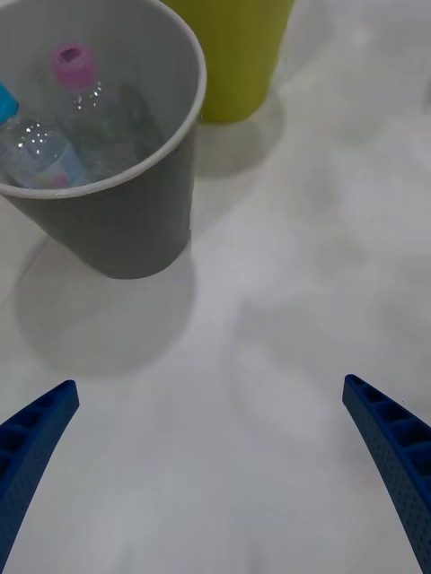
The distance between the lens and the gray bin located at (x=116, y=216) is 0.265 m.
The camera's distance to pixel (x=275, y=39) comes out to 0.425 m.
The image puts pixel (x=265, y=159) at a depth of 0.508 m.
Going straight from pixel (x=71, y=345) to the gray bin located at (x=116, y=216) covers 0.224 m.
Pixel (x=92, y=28) appears at a camera distance of 0.302 m.
